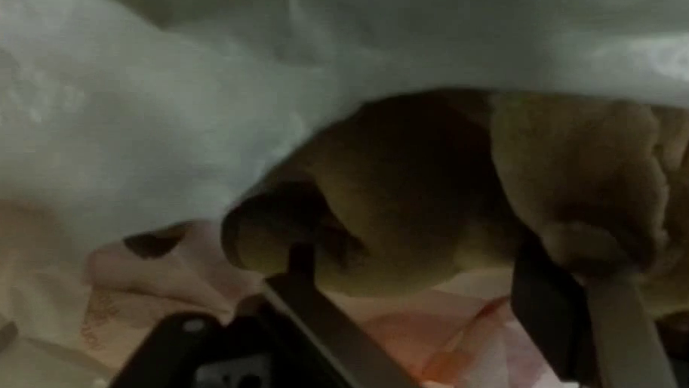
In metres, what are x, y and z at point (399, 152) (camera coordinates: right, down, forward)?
(0.017, -0.013, 0.177)

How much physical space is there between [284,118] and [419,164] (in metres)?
0.073

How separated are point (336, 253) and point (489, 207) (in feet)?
0.174

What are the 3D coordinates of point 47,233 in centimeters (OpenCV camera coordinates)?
(-9.0, 1.2, 16.4)

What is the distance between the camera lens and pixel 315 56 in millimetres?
104

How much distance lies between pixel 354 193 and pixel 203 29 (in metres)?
0.085

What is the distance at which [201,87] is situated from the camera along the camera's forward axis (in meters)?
0.113

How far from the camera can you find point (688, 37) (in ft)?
0.306

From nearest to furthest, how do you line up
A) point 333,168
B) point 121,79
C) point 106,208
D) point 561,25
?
point 561,25 < point 121,79 < point 106,208 < point 333,168

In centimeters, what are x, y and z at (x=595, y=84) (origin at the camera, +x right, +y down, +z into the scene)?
(4.4, -1.9, 10.1)

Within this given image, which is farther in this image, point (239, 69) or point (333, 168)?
point (333, 168)

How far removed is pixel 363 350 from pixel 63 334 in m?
0.131

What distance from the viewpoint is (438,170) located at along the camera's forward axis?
17.9 centimetres

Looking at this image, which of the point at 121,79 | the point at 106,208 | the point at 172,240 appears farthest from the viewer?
the point at 172,240

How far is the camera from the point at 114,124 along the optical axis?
12.7cm

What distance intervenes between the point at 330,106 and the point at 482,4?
34 millimetres

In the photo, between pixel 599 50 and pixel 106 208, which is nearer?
pixel 599 50

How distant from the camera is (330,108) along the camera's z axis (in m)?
0.112

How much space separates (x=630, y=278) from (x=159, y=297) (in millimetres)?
248

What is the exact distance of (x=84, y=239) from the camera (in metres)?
0.159

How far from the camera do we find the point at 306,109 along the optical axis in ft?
0.369

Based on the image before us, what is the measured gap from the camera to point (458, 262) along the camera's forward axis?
186 millimetres

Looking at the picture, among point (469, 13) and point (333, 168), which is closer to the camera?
point (469, 13)
